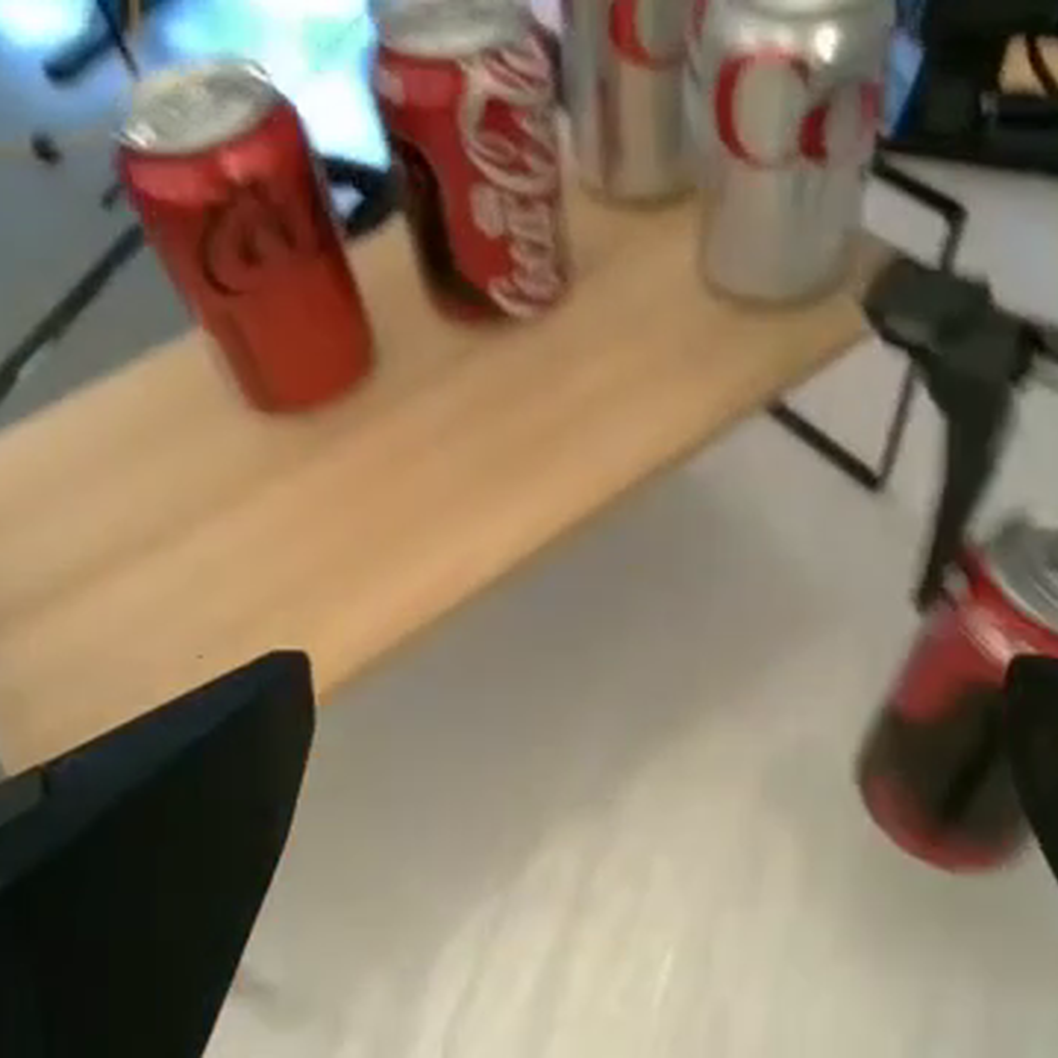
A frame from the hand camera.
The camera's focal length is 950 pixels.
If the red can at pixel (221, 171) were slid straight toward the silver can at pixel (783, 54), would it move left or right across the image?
right
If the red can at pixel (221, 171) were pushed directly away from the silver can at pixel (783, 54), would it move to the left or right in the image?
left
